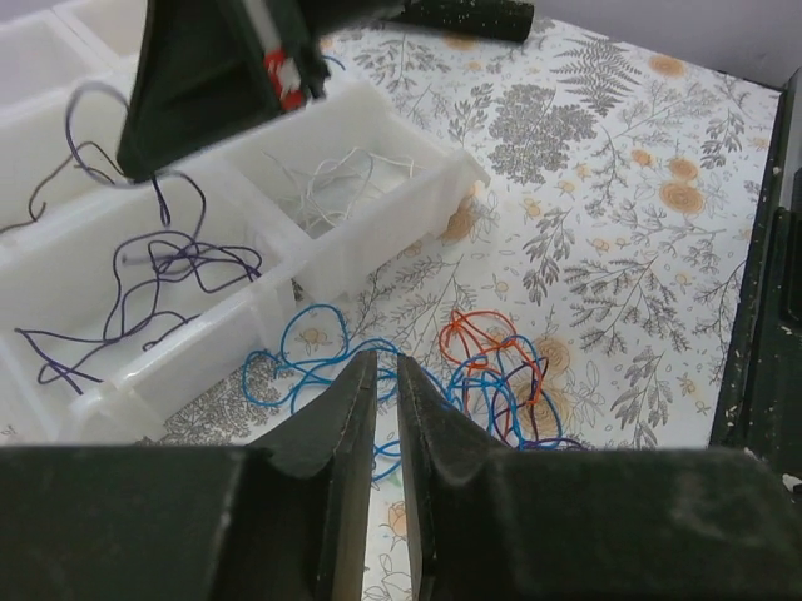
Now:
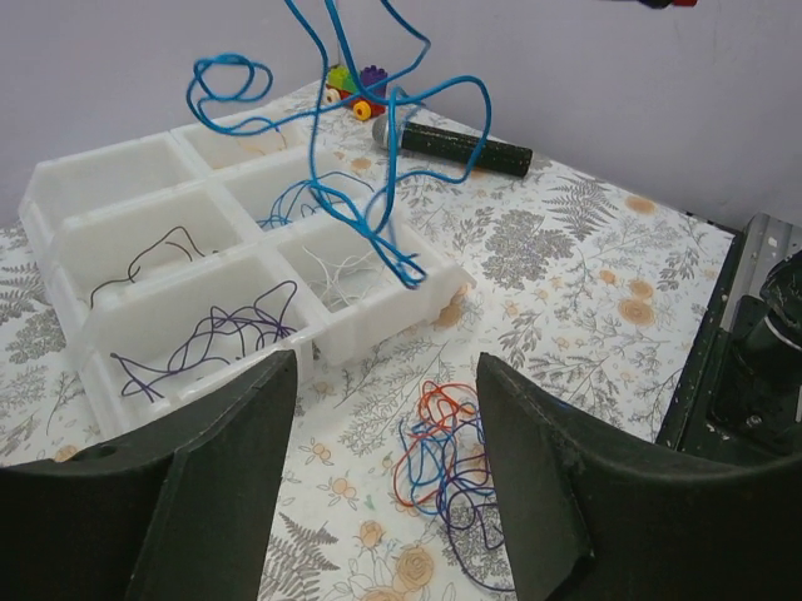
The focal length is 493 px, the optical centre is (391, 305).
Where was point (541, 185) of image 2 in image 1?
[546, 51]
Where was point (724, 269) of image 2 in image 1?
[774, 137]
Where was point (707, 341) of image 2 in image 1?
[764, 225]
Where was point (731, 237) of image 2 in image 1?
[777, 95]
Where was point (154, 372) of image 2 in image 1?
[86, 343]
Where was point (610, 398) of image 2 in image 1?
[668, 308]
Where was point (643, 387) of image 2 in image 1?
[703, 290]
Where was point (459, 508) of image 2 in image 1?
hidden
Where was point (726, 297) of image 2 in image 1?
[779, 169]
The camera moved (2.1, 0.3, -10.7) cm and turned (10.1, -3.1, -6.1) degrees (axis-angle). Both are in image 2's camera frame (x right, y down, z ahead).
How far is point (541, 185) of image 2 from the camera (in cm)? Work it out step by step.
Same point in image 1: (546, 51)
Lens distortion: small
Without the rotation = (546, 51) rotated by (-10.1, 3.1, 6.1) degrees = (585, 167)
Shift in x = 585 − 541 = 44 px
Pixels from centre = 585 − 391 = 194 px
Depth = (focal length × move right − pixels from centre × move ahead) / shift = (493 × 2.1 − 194 × (-10.7)) / 44 = (1035.3 − (-2075.8)) / 44 = 3111.1 / 44 = 70.7 cm
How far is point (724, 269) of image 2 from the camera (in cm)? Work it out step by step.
Same point in image 1: (774, 137)
Lens distortion: small
Without the rotation = (774, 137) rotated by (-10.1, 3.1, 6.1) degrees = (815, 267)
Shift in x = 815 − 724 = 91 px
Pixels from centre = 815 − 391 = 424 px
Depth = (focal length × move right − pixels from centre × move ahead) / shift = (493 × 2.1 − 424 × (-10.7)) / 91 = (1035.3 − (-4536.8)) / 91 = 5572.1 / 91 = 61.2 cm
